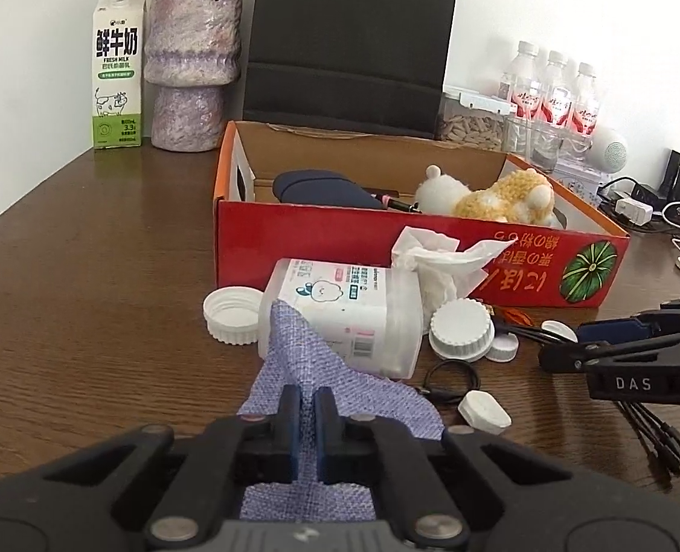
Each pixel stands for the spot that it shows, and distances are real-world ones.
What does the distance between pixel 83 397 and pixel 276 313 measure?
0.116 meters

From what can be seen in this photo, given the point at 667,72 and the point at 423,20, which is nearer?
the point at 423,20

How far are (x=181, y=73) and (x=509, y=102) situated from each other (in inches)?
18.01

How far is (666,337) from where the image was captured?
0.606 ft

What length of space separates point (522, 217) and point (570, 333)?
0.109 meters

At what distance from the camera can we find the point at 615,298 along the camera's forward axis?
383 mm

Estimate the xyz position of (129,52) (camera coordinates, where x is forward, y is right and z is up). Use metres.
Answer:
(0.512, -0.281, 0.308)

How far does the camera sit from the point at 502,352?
0.271 m

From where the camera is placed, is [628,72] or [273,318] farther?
[628,72]

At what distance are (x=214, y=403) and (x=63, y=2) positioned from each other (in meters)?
0.708

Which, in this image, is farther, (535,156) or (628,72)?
(628,72)

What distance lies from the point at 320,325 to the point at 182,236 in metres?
0.193

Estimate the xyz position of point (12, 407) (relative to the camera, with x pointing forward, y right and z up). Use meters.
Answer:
(0.179, -0.167, -0.067)

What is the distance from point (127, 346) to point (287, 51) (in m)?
0.438

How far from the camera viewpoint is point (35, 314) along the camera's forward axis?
24.5 centimetres

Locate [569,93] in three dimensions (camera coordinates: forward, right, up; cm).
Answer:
(63.1, 38.1, 29.9)

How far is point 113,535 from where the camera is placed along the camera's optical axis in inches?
1.97

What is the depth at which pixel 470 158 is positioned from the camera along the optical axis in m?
0.506

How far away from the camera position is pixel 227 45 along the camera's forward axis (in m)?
0.517

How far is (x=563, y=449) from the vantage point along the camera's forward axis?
8.45 inches

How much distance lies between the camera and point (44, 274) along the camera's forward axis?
285 millimetres

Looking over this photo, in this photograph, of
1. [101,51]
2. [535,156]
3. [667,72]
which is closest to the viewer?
[101,51]

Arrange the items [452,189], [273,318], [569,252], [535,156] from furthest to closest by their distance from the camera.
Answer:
[535,156], [452,189], [569,252], [273,318]
